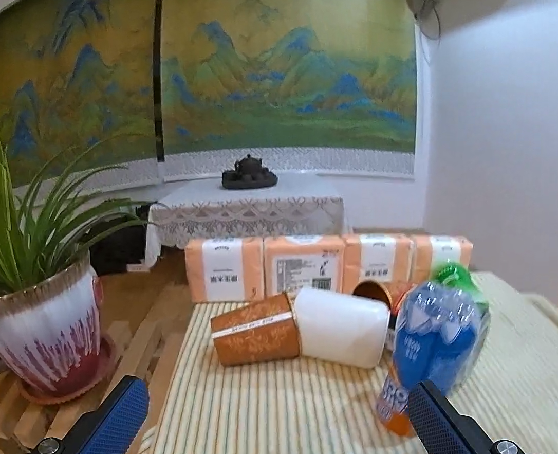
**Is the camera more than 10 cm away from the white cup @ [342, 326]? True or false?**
true

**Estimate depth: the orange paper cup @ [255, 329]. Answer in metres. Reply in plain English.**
The estimated depth of the orange paper cup @ [255, 329] from the camera is 0.296 m.

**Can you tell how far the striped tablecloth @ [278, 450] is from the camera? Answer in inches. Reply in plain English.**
The striped tablecloth @ [278, 450] is at a depth of 8.2 in.

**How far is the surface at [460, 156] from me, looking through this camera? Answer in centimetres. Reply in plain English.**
Seen from the camera, the surface at [460, 156] lies at a depth of 144.2 cm.

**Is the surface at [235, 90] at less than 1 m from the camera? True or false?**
false

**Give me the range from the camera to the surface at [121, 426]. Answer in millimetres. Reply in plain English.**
The range from the camera to the surface at [121, 426] is 75 mm.

